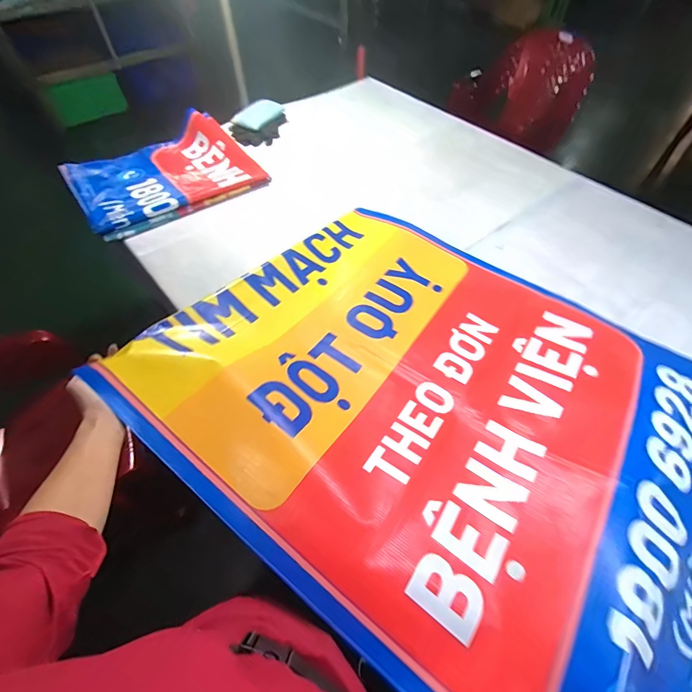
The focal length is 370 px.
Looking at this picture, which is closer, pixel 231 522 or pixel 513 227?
pixel 231 522

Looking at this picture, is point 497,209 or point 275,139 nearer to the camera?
point 497,209

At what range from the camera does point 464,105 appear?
6.710 ft

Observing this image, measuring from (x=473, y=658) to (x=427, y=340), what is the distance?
491 mm

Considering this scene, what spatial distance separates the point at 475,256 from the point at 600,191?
1.689 ft

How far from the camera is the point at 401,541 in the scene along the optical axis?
1.666ft

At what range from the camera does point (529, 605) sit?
47.0 centimetres

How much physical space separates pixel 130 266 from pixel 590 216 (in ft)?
5.252

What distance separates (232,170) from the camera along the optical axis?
1163 millimetres

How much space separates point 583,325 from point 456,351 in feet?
0.943

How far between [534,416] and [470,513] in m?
0.214

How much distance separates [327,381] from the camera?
656 millimetres

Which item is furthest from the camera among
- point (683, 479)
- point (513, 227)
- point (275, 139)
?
point (275, 139)

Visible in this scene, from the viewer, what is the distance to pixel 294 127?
1.377m

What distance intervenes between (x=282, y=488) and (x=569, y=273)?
0.883 metres

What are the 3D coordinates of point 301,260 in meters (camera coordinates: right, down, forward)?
(-0.101, -0.197, 0.840)

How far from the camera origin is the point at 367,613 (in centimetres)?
45.8

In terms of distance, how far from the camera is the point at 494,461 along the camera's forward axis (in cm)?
60.6

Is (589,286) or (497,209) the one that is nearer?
(589,286)

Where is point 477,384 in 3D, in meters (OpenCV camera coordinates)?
(0.248, 0.072, 0.689)

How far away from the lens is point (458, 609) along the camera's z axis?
469mm

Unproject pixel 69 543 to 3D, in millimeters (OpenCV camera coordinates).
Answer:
(-264, 189, 350)

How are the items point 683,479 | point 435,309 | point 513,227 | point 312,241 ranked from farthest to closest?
point 513,227
point 312,241
point 435,309
point 683,479
